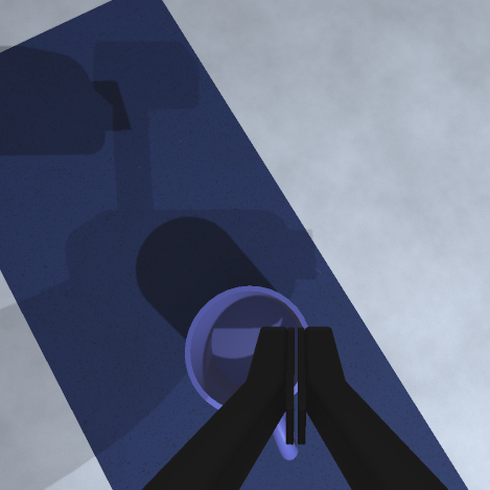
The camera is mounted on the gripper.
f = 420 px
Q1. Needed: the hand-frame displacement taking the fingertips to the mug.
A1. Left: 4.6 centimetres, down: 12.2 centimetres and forward: 14.5 centimetres.

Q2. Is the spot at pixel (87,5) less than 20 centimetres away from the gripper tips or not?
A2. No.

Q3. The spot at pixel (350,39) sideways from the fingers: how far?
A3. Right: 4.7 centimetres.

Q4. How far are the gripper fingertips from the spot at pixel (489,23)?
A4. 37.6 centimetres.

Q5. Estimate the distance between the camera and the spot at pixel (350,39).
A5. 36.2 centimetres.

